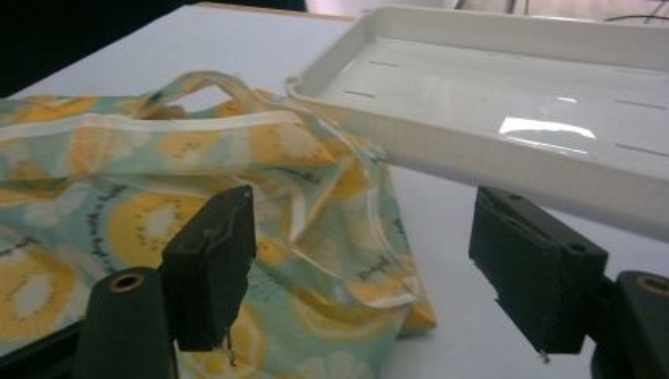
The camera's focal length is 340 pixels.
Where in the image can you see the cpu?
Cpu not visible.

What's the z-distance of the bag @ (158,213) from the camera? Say it as you would aloud.
One hundred sixty-four millimetres.

Locate the tray with one point.
(505,158)

